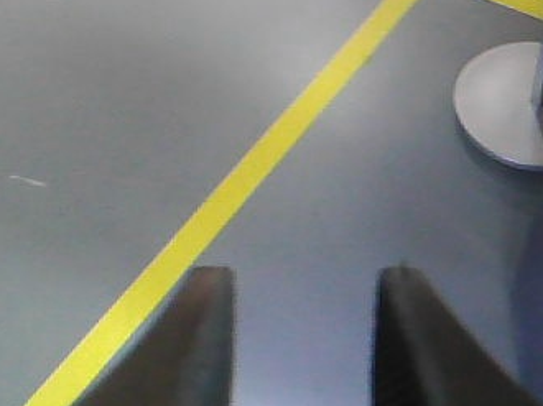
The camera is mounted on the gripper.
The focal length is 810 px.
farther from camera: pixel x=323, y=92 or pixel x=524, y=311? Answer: pixel x=323, y=92
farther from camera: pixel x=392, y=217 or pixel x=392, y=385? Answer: pixel x=392, y=217
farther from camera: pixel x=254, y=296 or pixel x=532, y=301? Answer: pixel x=254, y=296
